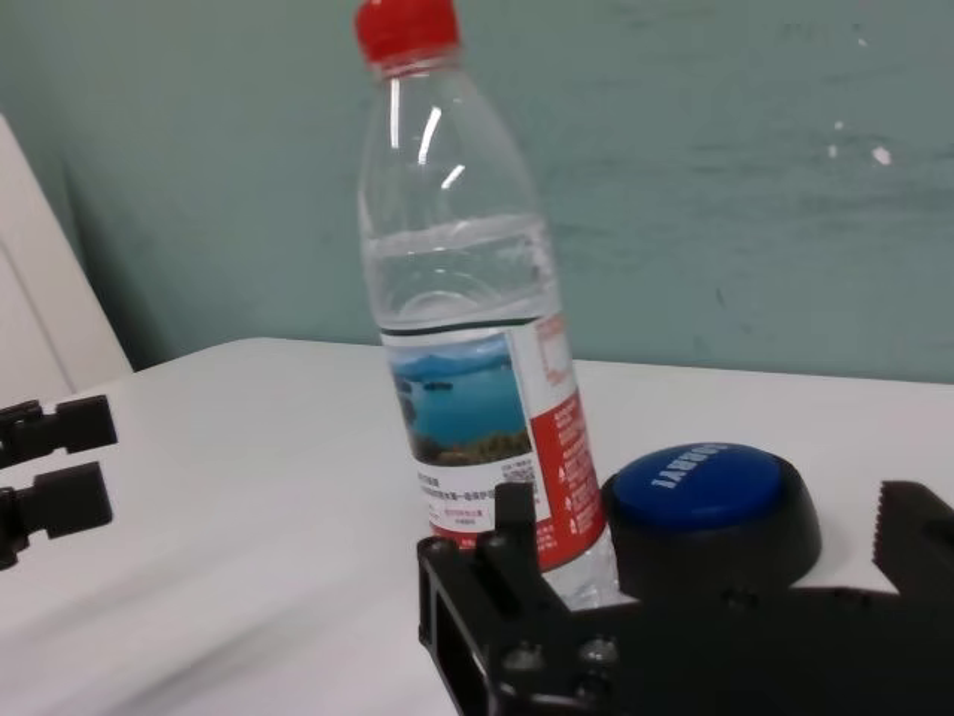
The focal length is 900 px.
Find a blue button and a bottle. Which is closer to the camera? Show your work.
Blue button: at (704, 485), depth: about 34.4 cm
Bottle: at (455, 242), depth: about 28.1 cm
Depths: 28.1 < 34.4
Answer: bottle
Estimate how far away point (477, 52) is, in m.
0.638
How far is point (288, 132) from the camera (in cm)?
84.8
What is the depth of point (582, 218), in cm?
62.7
